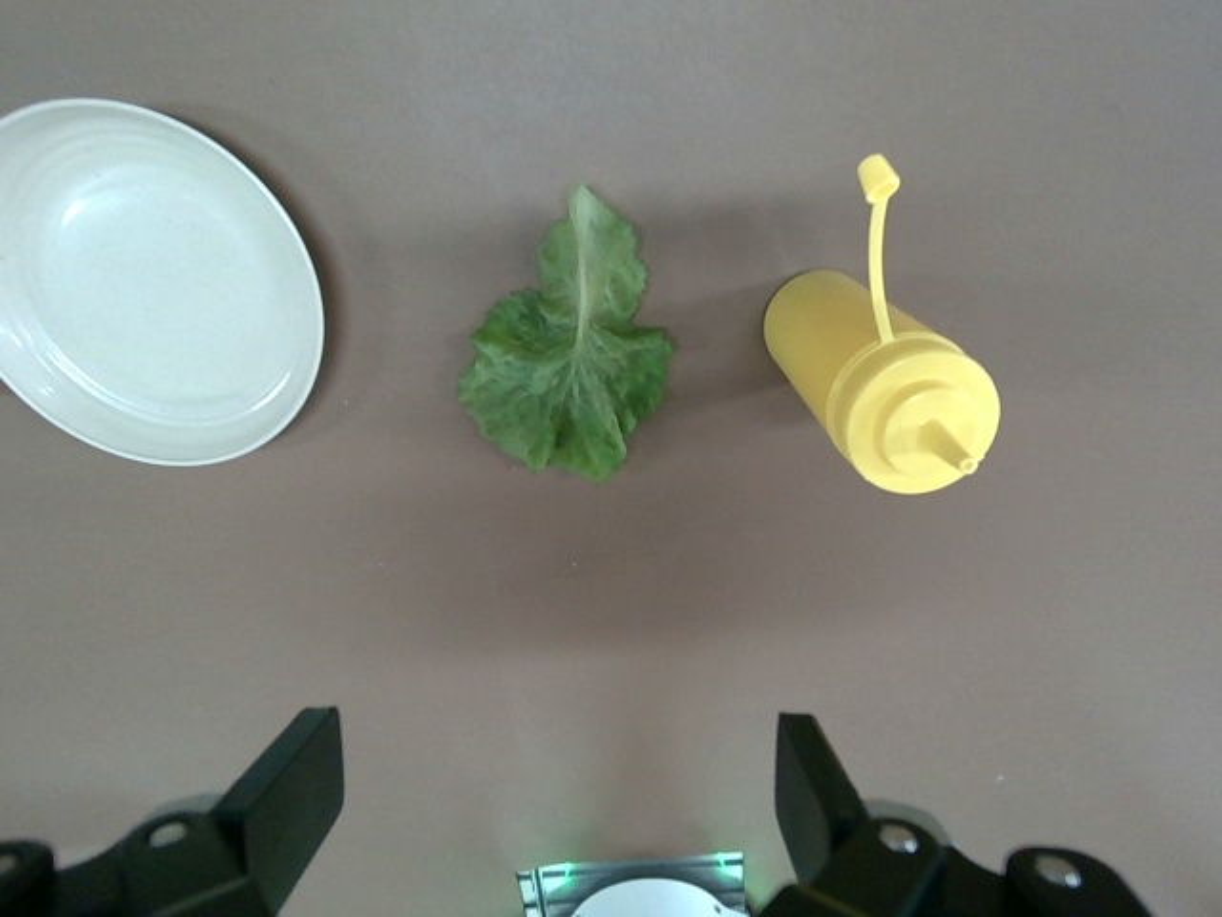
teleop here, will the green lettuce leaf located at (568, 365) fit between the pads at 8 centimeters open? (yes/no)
no
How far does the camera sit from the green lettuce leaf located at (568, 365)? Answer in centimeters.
42.8
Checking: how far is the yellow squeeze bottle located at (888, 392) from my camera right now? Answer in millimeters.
286
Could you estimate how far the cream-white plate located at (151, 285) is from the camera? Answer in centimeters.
41.7
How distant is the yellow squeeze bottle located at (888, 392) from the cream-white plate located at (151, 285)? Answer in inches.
15.7
